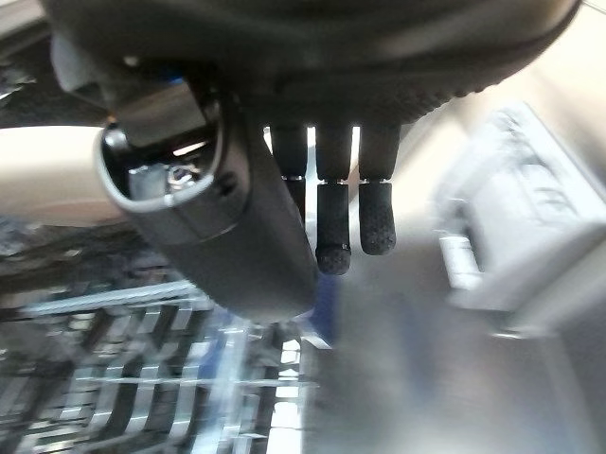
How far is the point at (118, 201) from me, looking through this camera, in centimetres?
5.3 cm.
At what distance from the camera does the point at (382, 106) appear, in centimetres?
6.4 cm.
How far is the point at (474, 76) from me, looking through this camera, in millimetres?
54 mm.
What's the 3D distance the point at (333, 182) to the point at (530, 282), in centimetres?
11.0 cm.
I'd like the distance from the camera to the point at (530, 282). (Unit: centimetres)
14.2 cm.
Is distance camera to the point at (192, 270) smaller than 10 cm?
Yes.
